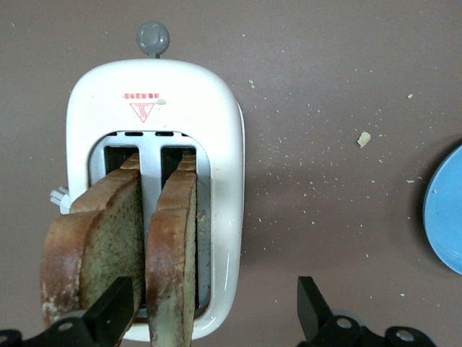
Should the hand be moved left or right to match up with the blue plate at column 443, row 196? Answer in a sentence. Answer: Relative to my fingers, the blue plate at column 443, row 196 is on my right.
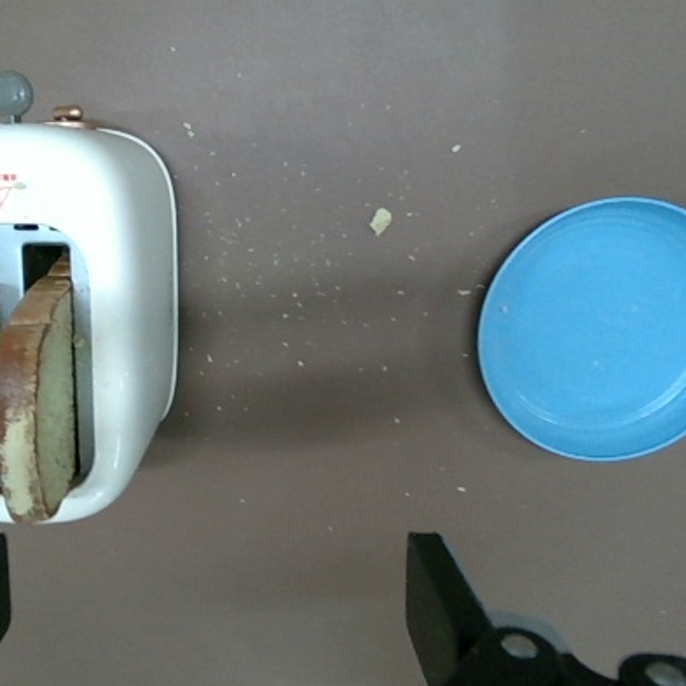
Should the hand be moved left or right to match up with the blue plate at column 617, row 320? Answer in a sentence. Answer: Relative to my fingers, the blue plate at column 617, row 320 is on my right.
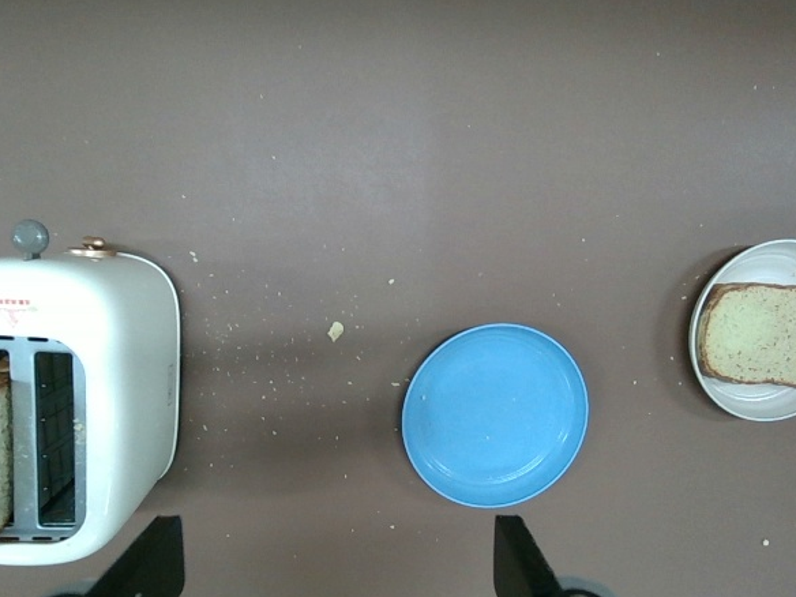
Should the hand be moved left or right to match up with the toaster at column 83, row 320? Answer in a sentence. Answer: Relative to my fingers, the toaster at column 83, row 320 is on my left.
